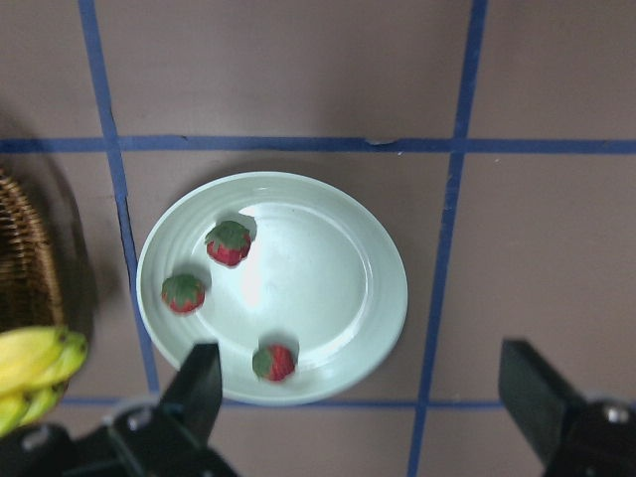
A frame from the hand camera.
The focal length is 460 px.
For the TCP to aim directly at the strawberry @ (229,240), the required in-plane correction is 3 inches left and 0 inches up.
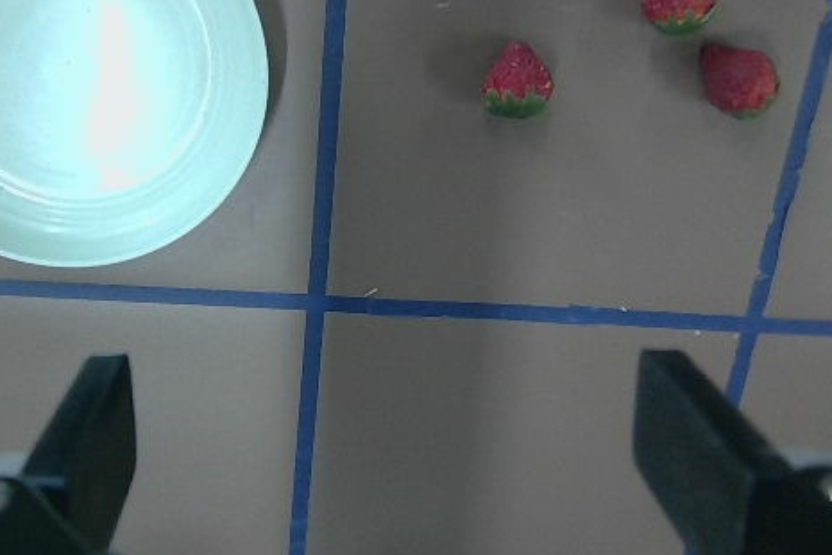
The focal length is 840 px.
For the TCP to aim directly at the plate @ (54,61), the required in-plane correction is 6 inches left and 1 inch up.
